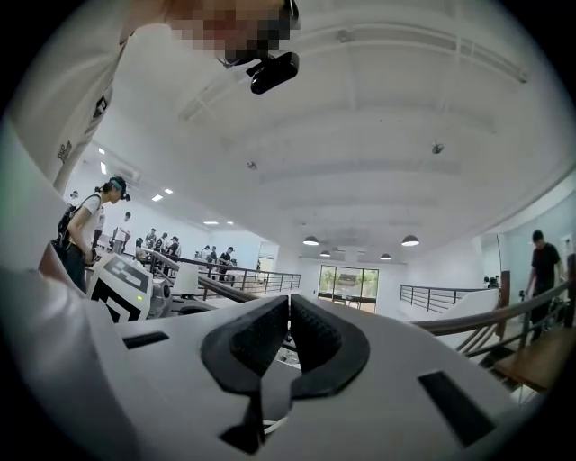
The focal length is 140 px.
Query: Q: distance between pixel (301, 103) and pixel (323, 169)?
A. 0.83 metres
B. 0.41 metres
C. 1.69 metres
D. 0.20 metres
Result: C.
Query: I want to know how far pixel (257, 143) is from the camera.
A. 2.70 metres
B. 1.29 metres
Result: A.
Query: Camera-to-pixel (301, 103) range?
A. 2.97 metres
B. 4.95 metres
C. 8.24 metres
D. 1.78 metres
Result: D.
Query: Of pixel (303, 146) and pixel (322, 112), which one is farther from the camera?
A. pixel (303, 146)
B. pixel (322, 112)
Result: A.
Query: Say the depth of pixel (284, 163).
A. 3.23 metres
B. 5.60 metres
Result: A.
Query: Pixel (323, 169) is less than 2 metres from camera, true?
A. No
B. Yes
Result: A.
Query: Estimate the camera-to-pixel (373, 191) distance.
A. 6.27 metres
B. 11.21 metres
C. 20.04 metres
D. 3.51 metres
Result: D.
